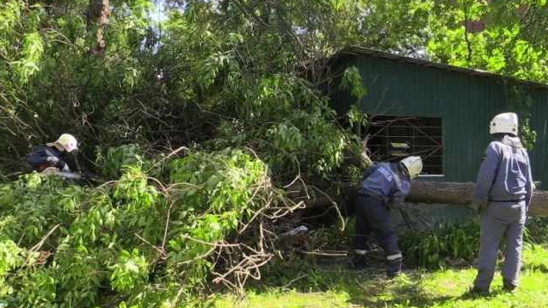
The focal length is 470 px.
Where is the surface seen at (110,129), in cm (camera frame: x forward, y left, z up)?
(647, 222, 33)

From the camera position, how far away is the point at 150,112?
22.1 feet

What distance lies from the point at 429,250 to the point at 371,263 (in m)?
0.78

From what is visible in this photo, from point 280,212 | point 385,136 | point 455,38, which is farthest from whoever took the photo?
point 455,38

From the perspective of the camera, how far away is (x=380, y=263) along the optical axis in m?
6.31

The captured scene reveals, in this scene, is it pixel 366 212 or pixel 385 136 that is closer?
pixel 366 212

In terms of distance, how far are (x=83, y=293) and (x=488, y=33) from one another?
13416mm

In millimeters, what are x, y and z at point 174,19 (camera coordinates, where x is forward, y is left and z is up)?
(12323, 2570, 3467)

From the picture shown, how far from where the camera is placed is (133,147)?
5575 mm

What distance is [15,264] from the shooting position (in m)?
4.27

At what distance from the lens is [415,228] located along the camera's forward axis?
6.86 meters

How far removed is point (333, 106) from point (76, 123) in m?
4.36

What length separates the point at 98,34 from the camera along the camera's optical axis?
7535 mm

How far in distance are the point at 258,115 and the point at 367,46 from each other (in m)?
10.4

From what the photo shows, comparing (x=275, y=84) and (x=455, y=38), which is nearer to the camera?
(x=275, y=84)

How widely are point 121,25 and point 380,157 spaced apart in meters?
4.81

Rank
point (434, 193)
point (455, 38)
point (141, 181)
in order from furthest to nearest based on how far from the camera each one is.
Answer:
1. point (455, 38)
2. point (434, 193)
3. point (141, 181)

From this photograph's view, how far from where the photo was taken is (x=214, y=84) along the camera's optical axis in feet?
21.8

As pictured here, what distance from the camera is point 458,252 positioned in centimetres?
623

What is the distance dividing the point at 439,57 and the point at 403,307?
1306 centimetres

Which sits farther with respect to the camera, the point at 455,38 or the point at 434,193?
the point at 455,38

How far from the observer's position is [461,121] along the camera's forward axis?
347 inches

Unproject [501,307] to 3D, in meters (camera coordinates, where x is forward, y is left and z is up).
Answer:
(4.34, -2.13, -1.43)
